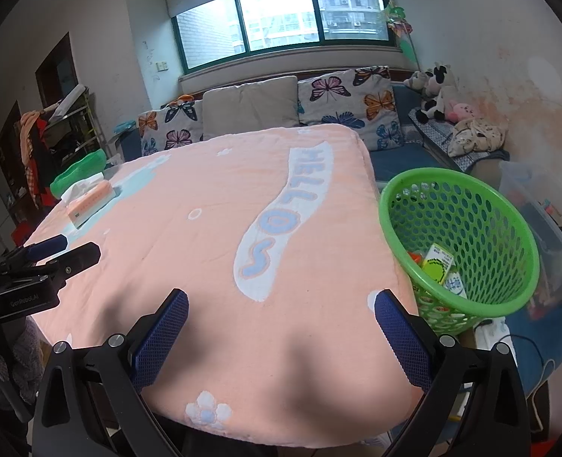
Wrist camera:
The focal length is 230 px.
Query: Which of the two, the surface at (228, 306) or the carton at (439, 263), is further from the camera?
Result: The carton at (439, 263)
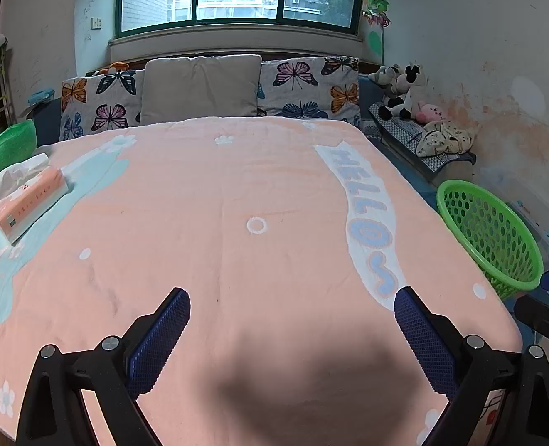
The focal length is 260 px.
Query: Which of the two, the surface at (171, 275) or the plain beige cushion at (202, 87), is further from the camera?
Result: The plain beige cushion at (202, 87)
